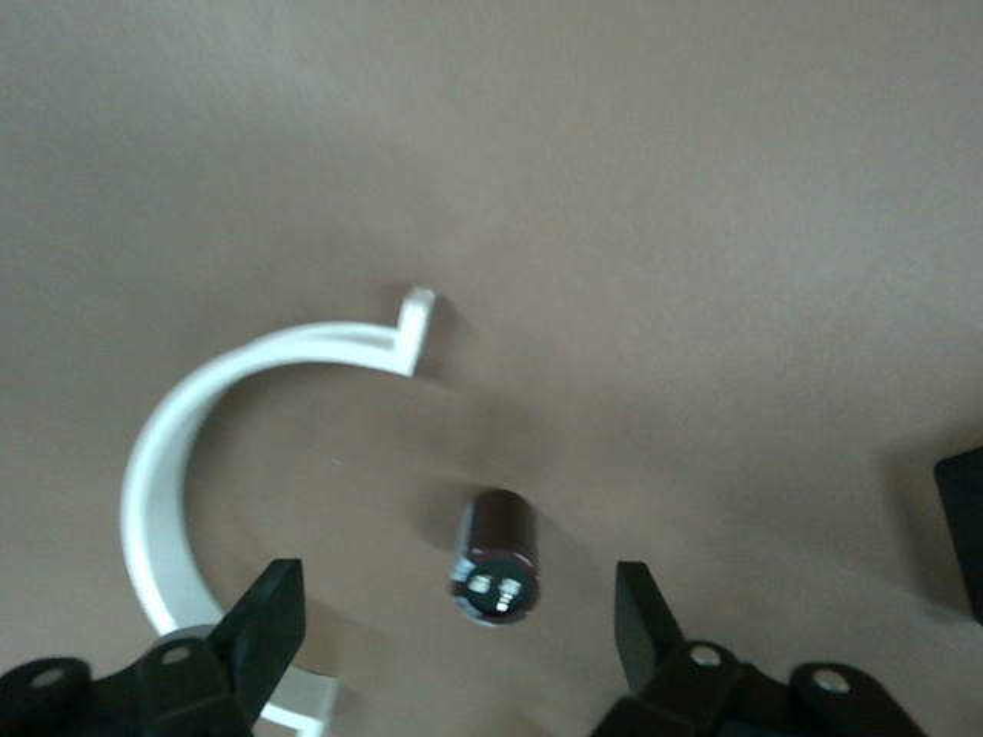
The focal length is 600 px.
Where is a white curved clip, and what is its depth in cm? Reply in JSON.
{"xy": [175, 598], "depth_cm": 22.6}
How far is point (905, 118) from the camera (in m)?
0.20
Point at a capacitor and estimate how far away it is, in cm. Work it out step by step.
Location: (496, 567)
Edges: (456, 560), (536, 554)
Span in the image = sqrt((536 - 456)^2 + (560 - 554)^2) = 80 px
Actual span ≈ 2.5 cm
Distance from the camera = focal length * actual span / span in the image = 600 * 2.5 / 80 = 18.8 cm
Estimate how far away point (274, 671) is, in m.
0.13
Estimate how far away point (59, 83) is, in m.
0.20
